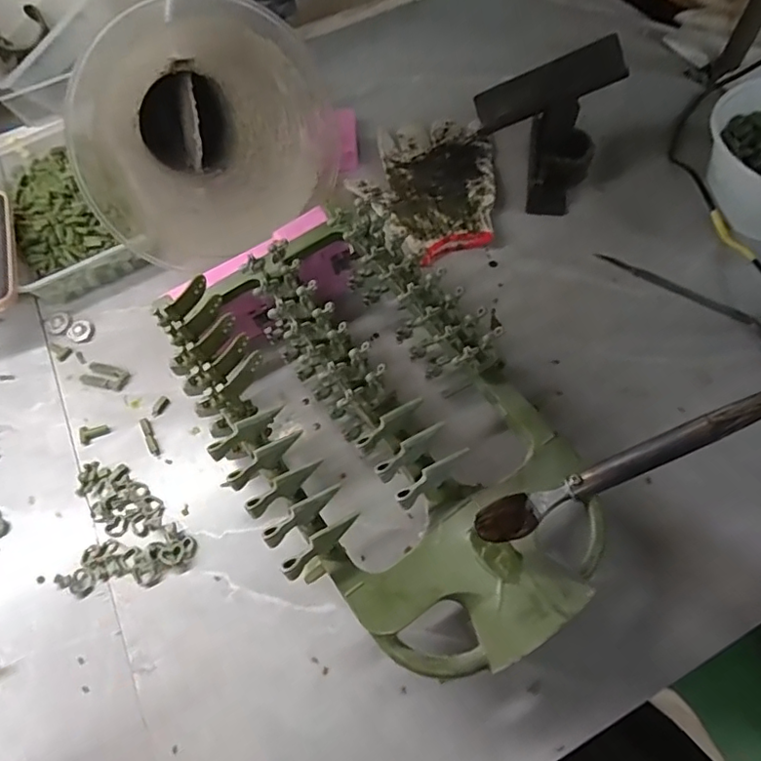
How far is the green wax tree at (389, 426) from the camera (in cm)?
39.9
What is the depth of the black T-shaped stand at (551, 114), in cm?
54.2
